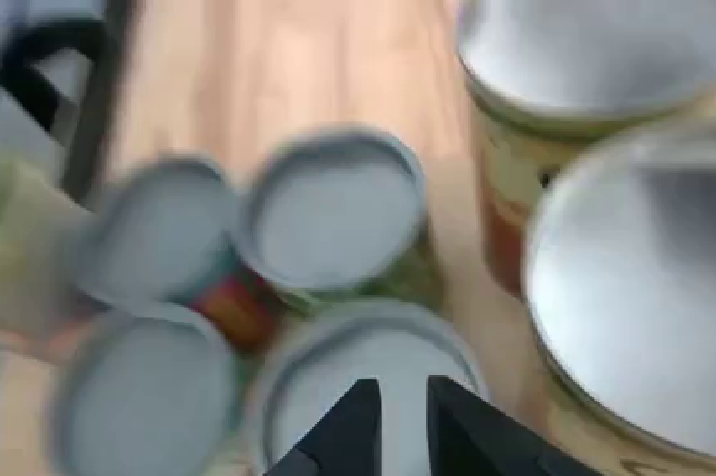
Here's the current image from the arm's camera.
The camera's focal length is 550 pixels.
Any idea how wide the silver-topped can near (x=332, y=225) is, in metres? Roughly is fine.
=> 0.06 metres
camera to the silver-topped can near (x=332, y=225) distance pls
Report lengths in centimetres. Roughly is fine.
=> 17 centimetres
